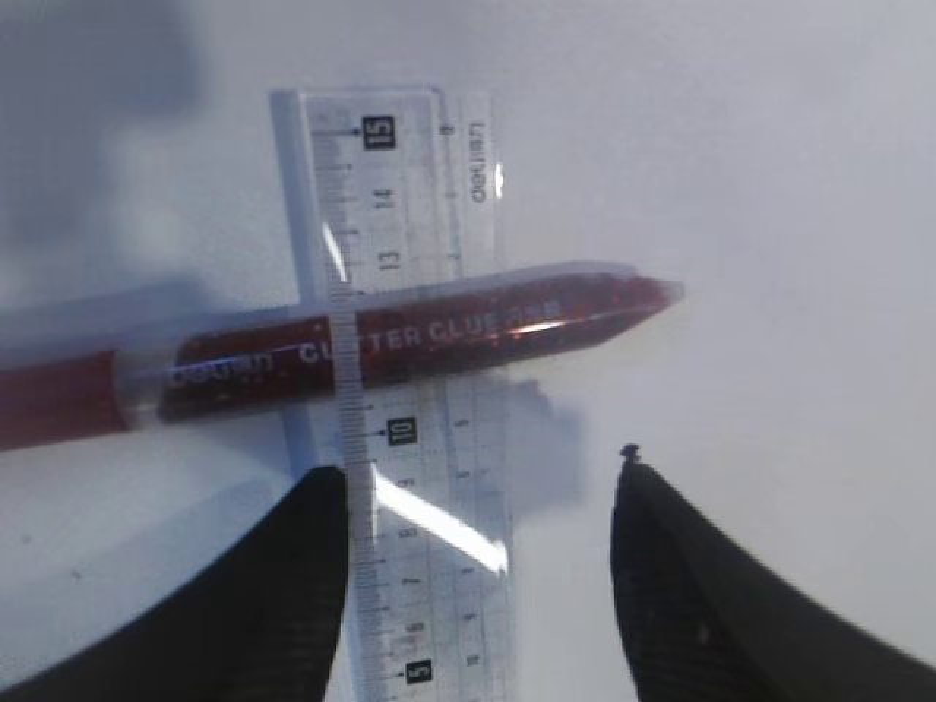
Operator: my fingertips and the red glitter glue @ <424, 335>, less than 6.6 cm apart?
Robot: yes
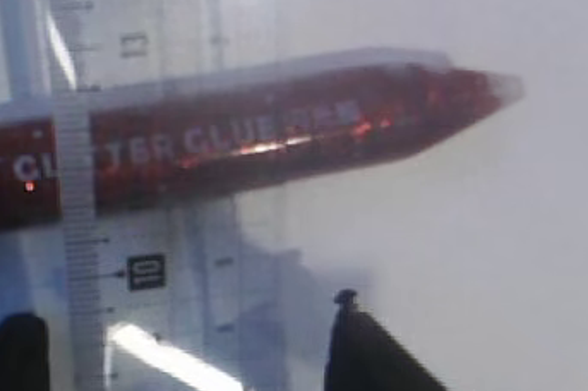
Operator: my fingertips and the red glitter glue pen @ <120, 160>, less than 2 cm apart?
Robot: no
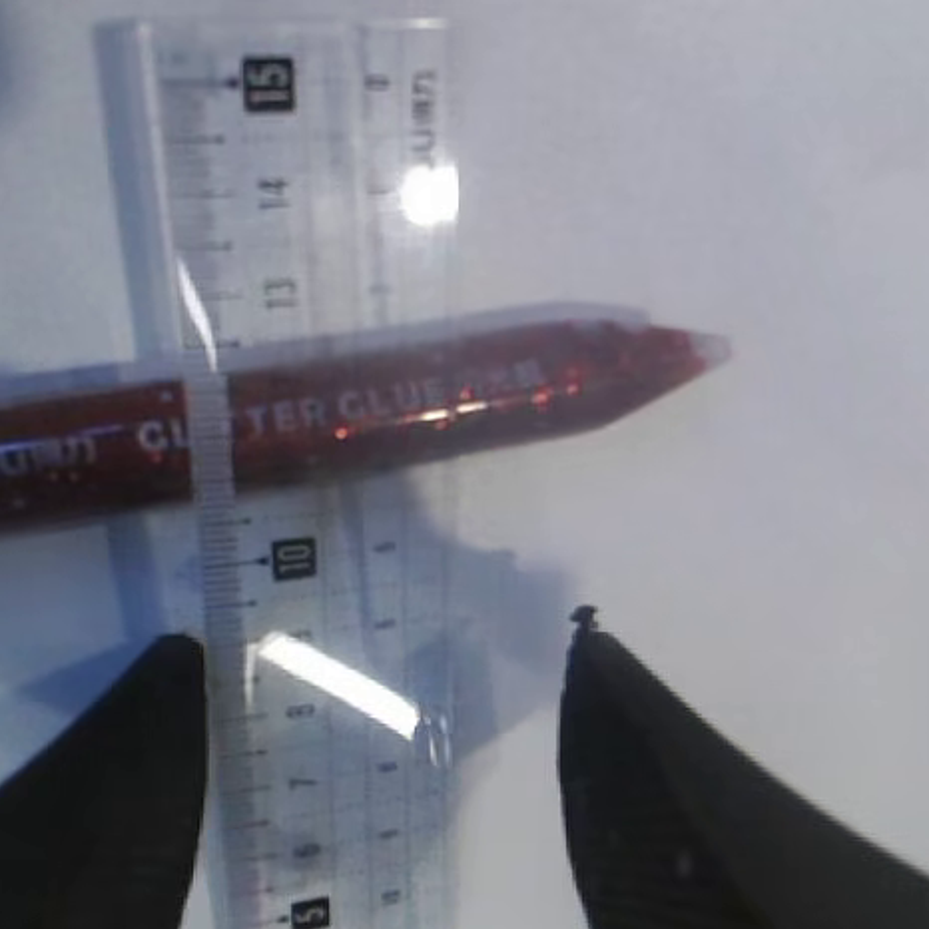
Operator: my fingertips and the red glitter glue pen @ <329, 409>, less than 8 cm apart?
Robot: yes
